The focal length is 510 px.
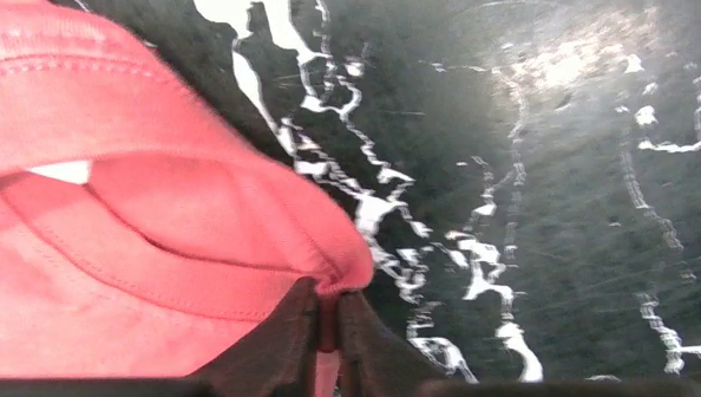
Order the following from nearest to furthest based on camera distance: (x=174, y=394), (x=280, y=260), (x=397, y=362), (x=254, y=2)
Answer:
(x=174, y=394) → (x=397, y=362) → (x=254, y=2) → (x=280, y=260)

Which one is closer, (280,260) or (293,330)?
(293,330)

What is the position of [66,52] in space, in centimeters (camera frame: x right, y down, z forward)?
(-6.2, -3.2, 11.2)

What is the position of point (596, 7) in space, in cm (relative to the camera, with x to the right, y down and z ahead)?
(5.7, -4.4, 12.2)

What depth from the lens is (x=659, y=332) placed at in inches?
6.00

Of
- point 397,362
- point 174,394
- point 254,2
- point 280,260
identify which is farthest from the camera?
point 280,260

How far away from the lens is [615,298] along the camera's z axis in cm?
14.9

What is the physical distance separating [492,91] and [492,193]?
2.7 cm

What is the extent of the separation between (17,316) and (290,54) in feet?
0.360

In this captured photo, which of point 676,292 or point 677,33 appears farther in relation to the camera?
point 676,292

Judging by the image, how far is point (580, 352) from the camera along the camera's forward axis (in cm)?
15.5

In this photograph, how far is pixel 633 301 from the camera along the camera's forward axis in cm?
14.9

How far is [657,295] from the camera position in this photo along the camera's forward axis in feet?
0.486

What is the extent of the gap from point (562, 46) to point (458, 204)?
46 mm

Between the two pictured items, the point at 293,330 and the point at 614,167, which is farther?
the point at 614,167

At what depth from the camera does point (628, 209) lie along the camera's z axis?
0.139m

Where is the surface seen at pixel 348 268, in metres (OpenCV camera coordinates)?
(-0.001, 0.020, 0.144)

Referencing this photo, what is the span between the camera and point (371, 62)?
127mm

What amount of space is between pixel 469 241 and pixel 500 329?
3.1 centimetres

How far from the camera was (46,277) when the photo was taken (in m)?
0.142

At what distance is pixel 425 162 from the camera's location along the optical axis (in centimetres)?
13.6
